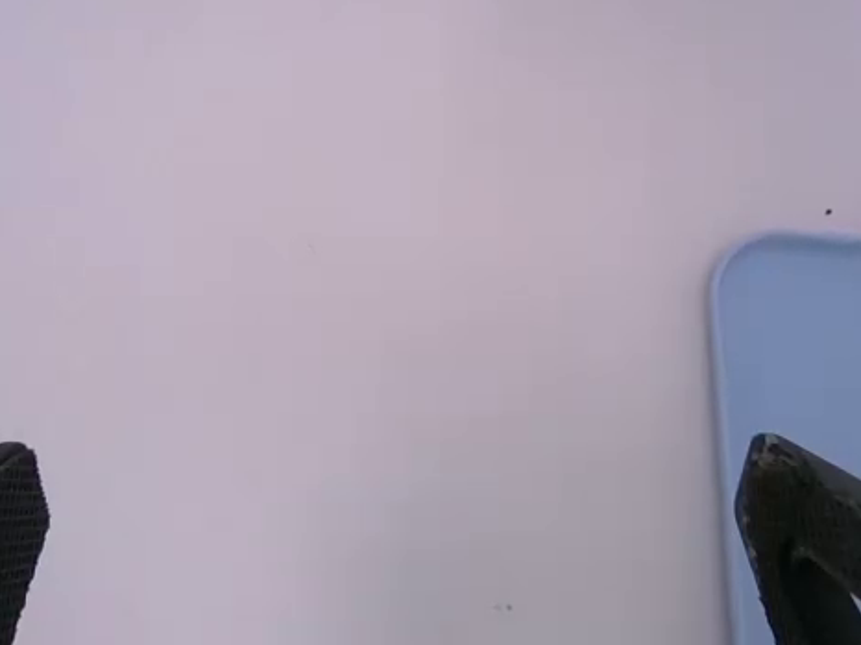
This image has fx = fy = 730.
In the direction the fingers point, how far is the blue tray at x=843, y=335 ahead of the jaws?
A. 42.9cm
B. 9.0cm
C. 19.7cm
C
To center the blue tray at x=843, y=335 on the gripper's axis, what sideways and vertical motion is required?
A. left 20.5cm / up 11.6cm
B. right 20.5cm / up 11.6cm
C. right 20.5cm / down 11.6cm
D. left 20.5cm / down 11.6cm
C
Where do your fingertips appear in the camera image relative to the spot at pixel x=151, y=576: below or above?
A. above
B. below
A
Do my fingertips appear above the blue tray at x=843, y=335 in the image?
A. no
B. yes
A
